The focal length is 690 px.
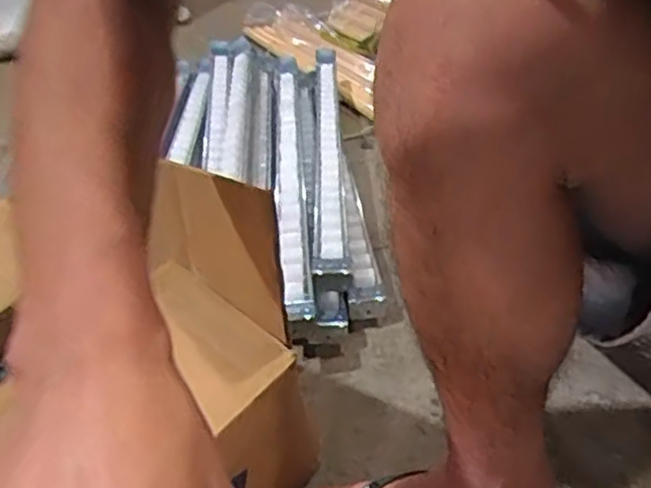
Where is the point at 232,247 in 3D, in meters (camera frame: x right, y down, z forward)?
(-0.073, 0.002, 0.543)

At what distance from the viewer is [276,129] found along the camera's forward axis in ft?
3.958

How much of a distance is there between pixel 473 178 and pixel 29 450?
194 mm

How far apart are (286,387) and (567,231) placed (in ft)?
0.865

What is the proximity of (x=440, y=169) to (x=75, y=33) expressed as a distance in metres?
0.183

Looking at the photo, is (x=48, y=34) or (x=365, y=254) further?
(x=365, y=254)

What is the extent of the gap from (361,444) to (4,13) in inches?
95.38

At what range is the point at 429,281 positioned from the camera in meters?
0.352

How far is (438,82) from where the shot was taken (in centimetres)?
26.5

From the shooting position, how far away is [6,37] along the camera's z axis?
254.1 centimetres

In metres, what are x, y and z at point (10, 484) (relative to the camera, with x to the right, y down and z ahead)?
(-0.094, 0.072, 0.212)

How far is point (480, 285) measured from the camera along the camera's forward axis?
33.8cm

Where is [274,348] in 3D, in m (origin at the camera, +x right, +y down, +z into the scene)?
(-0.039, 0.081, 0.532)

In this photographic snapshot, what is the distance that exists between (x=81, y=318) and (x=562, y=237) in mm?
225

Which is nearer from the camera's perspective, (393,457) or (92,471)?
(92,471)

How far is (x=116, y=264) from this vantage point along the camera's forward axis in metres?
0.260

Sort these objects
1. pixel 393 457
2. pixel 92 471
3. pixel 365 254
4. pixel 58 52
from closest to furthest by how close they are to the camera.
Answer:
1. pixel 92 471
2. pixel 58 52
3. pixel 393 457
4. pixel 365 254

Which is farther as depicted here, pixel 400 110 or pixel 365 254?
pixel 365 254

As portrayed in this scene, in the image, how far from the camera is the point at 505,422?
42.3cm

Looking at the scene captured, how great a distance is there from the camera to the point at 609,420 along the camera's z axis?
2.186ft

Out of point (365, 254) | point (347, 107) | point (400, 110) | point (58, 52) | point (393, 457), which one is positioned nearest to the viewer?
point (400, 110)

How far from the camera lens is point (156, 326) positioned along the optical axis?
0.250 meters

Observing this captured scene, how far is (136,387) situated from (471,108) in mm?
159
